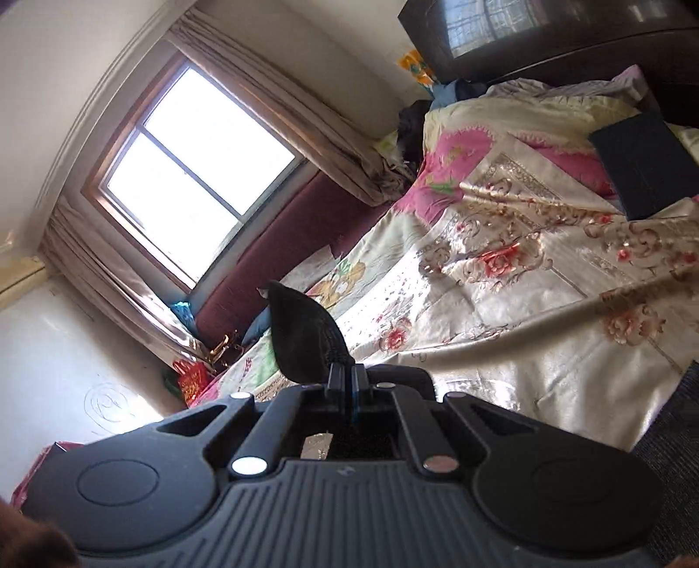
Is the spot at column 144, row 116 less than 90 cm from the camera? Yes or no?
no
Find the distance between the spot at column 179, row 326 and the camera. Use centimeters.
229.4 cm
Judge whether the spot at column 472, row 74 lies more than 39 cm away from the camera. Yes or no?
yes
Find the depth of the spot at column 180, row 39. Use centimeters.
156.7 cm
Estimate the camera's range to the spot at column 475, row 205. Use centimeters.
66.1 cm
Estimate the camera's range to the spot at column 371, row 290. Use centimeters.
84.1 cm
